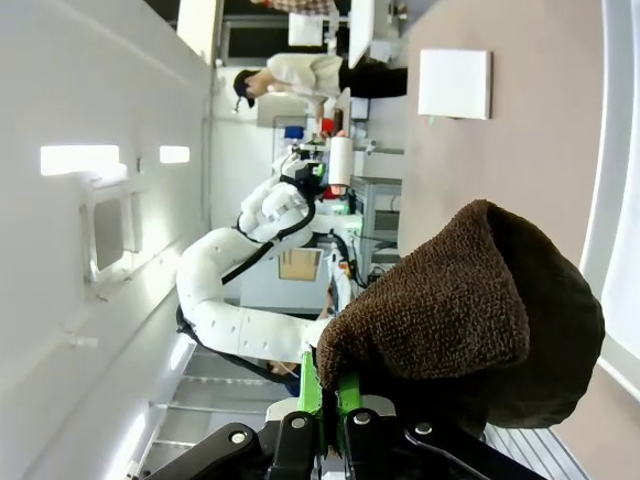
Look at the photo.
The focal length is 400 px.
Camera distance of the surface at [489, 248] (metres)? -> about 0.12 m
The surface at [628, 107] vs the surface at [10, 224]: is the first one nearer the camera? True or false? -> true
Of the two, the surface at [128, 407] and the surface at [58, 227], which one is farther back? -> the surface at [128, 407]
